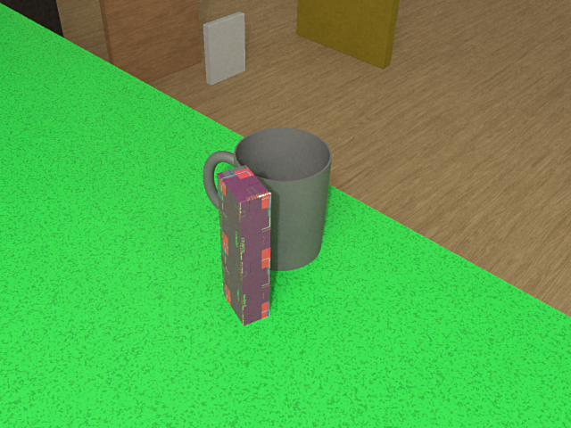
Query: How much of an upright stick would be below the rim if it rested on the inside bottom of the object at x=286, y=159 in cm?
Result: 9
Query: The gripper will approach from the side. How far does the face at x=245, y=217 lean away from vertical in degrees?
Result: 0
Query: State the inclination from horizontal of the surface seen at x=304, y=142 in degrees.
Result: 89
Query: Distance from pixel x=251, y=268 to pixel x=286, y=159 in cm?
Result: 14
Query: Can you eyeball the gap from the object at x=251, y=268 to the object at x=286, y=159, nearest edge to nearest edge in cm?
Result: 2
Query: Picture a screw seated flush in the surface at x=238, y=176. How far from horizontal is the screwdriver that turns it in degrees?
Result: 90
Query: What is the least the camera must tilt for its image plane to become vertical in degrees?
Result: 39
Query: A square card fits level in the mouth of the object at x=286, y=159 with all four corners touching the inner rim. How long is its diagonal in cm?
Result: 8
